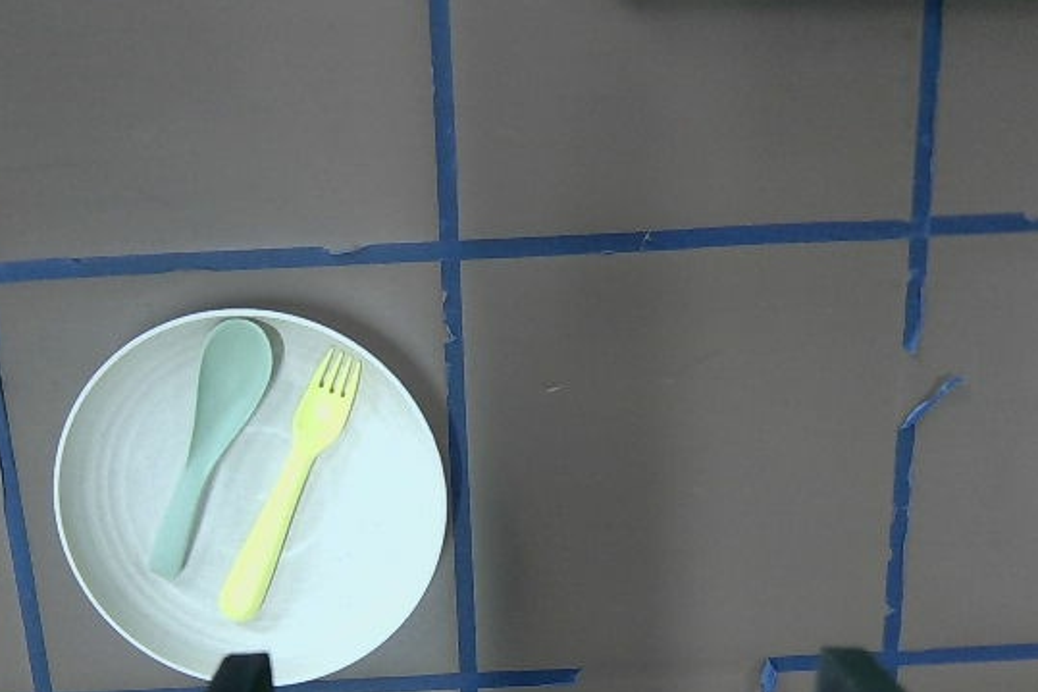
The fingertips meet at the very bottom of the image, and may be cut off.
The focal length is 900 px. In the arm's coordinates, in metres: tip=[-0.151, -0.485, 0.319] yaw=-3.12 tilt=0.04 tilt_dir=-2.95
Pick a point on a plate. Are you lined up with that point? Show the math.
Plate: pixel (374, 563)
Going straight down, the gripper lands at: (491, 406)
Offset right in the picture ≈ -0.065 m
Offset up in the picture ≈ -0.086 m
Picture right, in the arm's axes = (cos(yaw), sin(yaw)) = (cos(-3.12), sin(-3.12)) = (-1.000, -0.022)
Picture up, in the arm's axes = (-sin(yaw), cos(yaw)) = (0.022, -1.000)
Move = offset right × picture right + offset up × picture up = -0.065 × (-1.000, -0.022) + (-0.086) × (0.022, -1.000) = (0.063, 0.087) m
New position = tip + move = (-0.151, -0.485) + (0.063, 0.087) = (-0.088, -0.398) m
Distance to move = √(0.063² + 0.087²) = 0.107 m
Lined up (within 0.02 m)? 0.107 ≥ 0.02, so no
